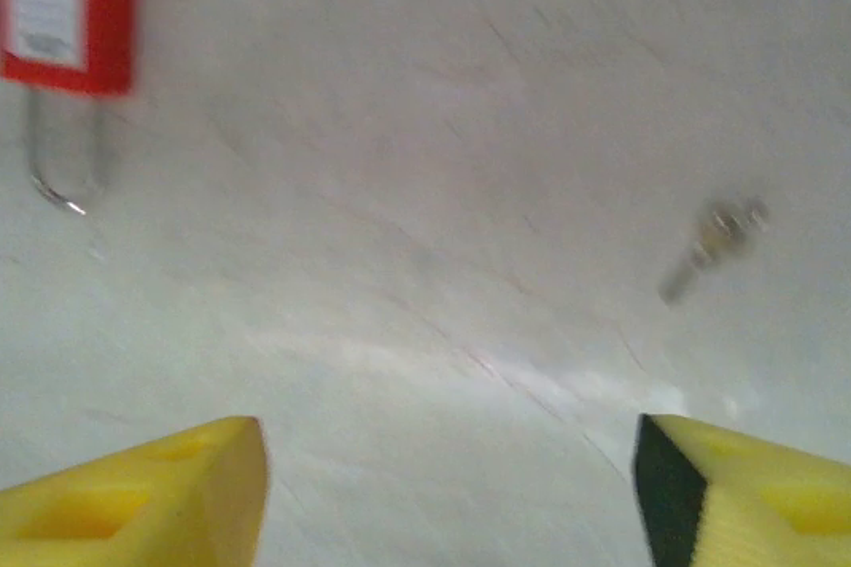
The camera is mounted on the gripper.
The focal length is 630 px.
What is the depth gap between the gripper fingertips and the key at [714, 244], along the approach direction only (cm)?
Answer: 9.6 centimetres
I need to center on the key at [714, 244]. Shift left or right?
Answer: right
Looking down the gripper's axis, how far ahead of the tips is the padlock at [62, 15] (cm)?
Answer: 13.5 centimetres
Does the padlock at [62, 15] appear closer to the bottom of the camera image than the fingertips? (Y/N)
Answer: N
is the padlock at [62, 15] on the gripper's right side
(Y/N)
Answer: N
